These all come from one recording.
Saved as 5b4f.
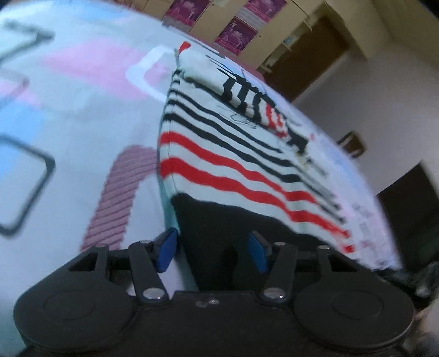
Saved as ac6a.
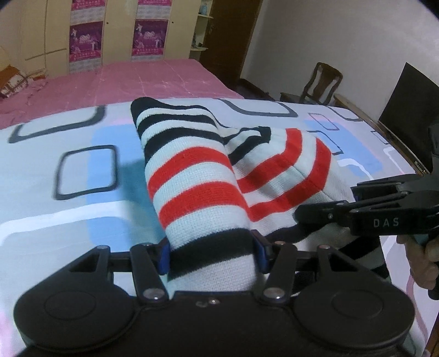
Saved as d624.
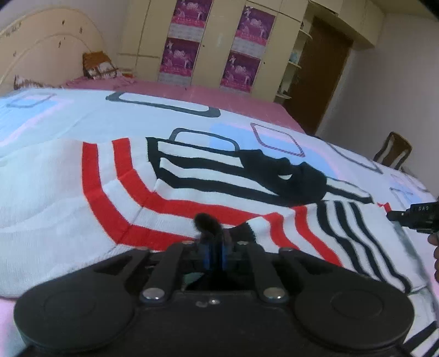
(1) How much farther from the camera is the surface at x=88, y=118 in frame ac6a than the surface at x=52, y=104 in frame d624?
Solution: 0.095 m
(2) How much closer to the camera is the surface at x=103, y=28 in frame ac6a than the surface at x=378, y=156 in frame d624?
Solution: 0.541 m
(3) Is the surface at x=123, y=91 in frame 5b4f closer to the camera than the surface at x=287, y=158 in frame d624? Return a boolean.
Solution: True
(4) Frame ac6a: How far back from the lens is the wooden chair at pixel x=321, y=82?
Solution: 2.038 m
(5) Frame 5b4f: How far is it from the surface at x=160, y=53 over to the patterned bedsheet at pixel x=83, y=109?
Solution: 0.246 m
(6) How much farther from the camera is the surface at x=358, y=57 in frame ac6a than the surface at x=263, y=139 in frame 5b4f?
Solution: 1.124 m
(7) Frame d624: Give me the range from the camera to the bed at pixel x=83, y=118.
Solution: 0.271 m
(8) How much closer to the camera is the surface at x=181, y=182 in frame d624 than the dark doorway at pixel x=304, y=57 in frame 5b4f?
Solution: 2.585 m
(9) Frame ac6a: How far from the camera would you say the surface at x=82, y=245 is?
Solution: 0.200 m
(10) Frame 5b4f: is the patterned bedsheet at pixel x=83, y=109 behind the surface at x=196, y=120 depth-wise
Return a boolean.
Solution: False
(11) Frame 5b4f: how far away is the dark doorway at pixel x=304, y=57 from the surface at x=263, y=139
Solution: 3.584 m
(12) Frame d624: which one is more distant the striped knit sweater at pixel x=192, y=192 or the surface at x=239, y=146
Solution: The surface at x=239, y=146
